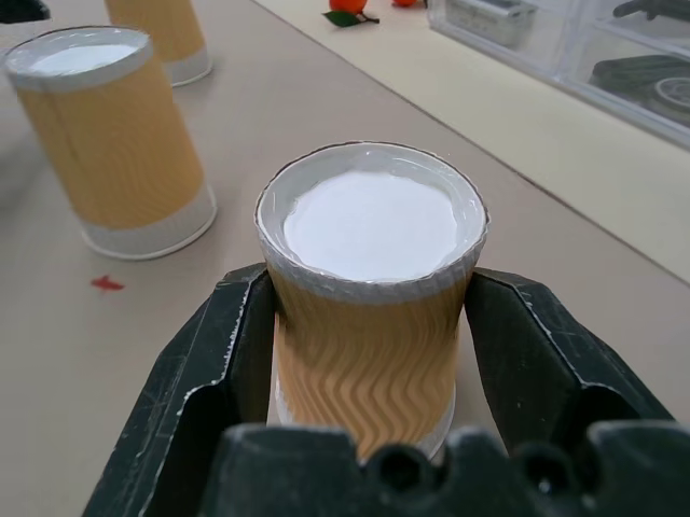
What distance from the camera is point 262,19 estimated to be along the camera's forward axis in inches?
17.41

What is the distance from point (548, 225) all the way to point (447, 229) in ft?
0.474

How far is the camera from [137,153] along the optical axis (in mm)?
171

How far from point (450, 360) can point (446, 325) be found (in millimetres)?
15

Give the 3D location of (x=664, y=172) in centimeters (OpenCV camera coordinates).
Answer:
(18.7, -4.8, 24.5)

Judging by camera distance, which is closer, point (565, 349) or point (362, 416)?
point (565, 349)

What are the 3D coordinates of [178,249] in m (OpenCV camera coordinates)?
(-0.077, -0.003, 0.204)

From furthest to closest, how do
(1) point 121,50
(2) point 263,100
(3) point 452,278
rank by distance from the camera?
(2) point 263,100 → (1) point 121,50 → (3) point 452,278

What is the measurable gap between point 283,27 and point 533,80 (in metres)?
0.243

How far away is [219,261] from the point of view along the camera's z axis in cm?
20.0

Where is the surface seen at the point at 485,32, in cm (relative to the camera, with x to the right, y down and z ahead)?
(12.5, -19.2, 36.5)

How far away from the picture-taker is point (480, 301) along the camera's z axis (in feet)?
0.319

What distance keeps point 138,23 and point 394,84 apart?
187mm

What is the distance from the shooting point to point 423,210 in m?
0.101

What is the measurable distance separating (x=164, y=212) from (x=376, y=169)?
117 millimetres

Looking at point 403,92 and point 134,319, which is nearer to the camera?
point 134,319

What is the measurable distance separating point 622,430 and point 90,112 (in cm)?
18.1

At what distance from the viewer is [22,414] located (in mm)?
147

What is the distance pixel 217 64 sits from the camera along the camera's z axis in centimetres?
35.9

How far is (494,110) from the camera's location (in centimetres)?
30.1

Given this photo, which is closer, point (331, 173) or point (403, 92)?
point (331, 173)

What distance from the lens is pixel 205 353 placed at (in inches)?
2.52

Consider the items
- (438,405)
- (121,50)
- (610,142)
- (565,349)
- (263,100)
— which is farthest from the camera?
(263,100)
